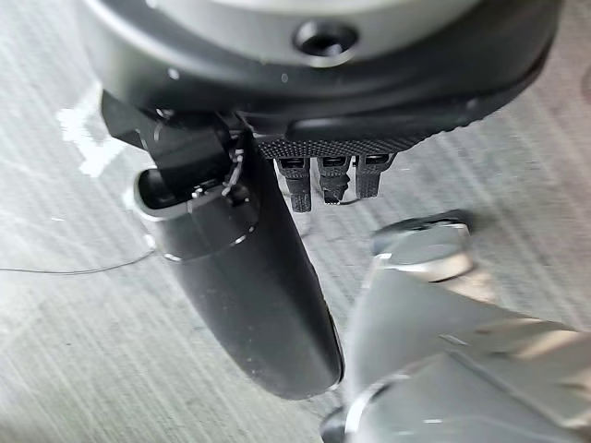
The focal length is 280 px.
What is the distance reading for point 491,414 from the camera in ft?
0.401

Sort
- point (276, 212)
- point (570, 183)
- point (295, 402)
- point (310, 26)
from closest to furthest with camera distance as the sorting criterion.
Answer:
point (310, 26), point (276, 212), point (570, 183), point (295, 402)

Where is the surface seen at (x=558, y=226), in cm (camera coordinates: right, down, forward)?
(46.7, -0.7, 49.5)

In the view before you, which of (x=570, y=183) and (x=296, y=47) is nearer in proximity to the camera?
(x=296, y=47)

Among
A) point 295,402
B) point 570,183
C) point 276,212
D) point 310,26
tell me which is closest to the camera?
point 310,26

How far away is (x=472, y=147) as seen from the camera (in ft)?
1.635

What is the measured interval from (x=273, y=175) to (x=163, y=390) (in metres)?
0.829

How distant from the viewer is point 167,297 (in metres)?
0.664

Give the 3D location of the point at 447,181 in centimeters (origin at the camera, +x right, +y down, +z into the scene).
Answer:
(27.9, -9.1, 51.3)

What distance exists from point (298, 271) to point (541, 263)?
0.623 metres

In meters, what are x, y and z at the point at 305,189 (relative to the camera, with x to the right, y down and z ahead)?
(0.005, -0.020, 0.138)

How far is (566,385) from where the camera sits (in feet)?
0.406

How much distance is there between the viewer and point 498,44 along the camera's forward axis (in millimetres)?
45

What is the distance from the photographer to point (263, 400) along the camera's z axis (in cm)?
65.4

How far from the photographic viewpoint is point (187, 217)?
0.190 ft

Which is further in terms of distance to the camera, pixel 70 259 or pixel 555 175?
pixel 70 259

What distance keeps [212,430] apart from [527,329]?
76.9 centimetres

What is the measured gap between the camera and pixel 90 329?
0.723 meters

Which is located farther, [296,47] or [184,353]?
[184,353]

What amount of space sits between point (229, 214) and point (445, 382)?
15.1 cm

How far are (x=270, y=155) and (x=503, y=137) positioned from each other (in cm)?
57.6

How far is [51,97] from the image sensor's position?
64.0 centimetres

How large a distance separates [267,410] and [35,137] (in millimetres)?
856
